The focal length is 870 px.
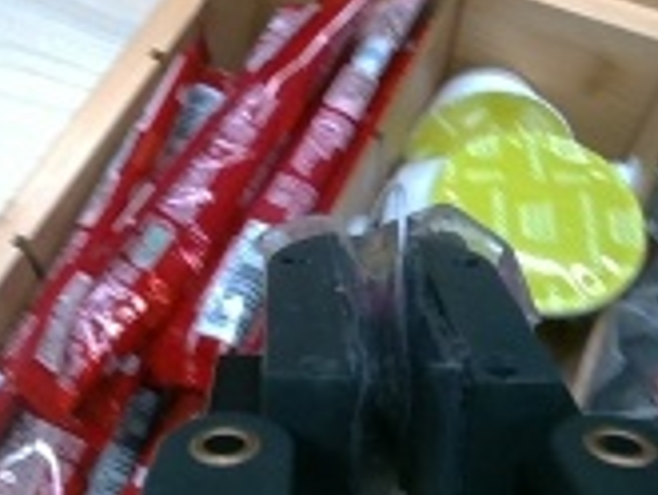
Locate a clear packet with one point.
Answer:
(376, 373)

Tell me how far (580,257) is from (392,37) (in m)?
0.091

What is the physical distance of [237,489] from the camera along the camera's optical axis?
0.067 metres

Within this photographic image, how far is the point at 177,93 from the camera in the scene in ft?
0.779

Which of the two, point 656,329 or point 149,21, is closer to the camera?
point 656,329

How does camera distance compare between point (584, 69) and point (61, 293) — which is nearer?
point (61, 293)

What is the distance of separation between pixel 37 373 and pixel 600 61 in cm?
19.1

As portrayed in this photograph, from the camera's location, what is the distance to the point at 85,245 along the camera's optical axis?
21.8 cm

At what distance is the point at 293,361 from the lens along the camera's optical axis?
0.269ft

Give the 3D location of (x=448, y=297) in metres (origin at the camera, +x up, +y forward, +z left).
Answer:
(-0.005, 0.092, -0.012)

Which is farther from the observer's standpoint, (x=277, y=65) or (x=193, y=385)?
(x=277, y=65)

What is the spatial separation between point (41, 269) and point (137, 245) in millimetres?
29

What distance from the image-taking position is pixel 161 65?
0.251 metres

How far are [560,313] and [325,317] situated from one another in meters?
0.124

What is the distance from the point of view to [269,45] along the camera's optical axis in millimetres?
252

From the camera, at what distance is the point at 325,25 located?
24.2cm

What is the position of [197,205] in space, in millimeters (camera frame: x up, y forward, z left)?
(11, 220, 34)

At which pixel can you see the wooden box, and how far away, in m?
(33,225), 0.220 m

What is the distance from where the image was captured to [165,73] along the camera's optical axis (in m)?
0.252
